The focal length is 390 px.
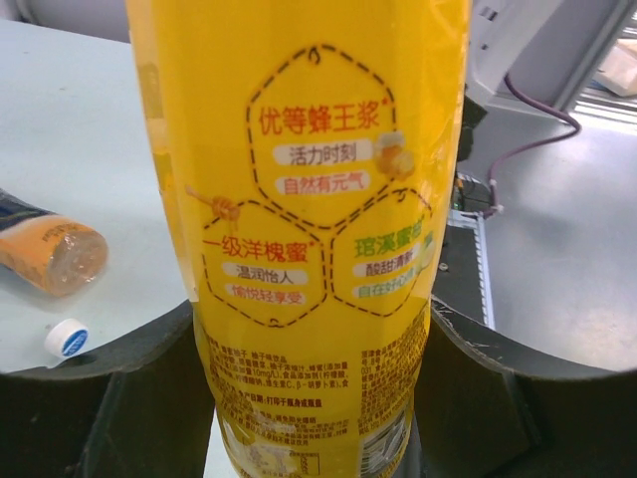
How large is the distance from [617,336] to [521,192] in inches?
8.41

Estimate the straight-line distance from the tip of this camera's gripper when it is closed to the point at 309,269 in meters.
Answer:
0.082

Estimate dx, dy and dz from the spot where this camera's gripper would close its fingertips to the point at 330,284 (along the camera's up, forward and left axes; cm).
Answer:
(1.0, -8.0, -0.3)

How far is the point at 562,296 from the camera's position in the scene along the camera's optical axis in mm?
422

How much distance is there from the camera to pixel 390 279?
0.234ft

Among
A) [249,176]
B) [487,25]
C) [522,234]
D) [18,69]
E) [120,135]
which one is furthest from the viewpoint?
[18,69]

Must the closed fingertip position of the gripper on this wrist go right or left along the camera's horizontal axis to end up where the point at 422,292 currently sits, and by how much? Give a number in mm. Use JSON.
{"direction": "right", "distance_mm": 23}

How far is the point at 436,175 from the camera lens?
0.224 ft

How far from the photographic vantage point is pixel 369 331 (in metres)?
0.075

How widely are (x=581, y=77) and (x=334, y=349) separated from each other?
2.547 ft

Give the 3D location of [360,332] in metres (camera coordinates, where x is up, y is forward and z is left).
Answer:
(-0.017, 0.074, -0.007)

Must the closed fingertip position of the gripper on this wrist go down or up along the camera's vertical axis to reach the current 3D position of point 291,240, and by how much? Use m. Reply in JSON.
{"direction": "up", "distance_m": 0.018}

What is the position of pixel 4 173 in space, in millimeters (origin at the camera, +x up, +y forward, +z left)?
(81, 454, 375)

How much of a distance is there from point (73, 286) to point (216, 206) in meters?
0.367

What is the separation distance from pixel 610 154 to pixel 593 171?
0.072 metres

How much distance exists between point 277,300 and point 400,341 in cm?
2.8

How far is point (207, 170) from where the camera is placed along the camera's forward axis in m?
0.062

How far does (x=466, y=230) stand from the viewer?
470 mm

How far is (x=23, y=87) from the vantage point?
570mm

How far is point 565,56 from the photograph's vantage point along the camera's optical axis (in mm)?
639

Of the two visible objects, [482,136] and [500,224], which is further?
[482,136]

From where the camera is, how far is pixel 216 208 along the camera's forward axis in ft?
0.213

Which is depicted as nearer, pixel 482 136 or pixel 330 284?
pixel 330 284

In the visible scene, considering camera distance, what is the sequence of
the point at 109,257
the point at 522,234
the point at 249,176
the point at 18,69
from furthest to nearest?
the point at 18,69
the point at 522,234
the point at 109,257
the point at 249,176

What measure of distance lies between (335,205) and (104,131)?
56.5 cm

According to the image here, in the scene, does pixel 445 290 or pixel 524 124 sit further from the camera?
pixel 524 124

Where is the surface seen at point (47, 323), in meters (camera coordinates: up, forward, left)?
(-0.072, 0.344, 0.245)
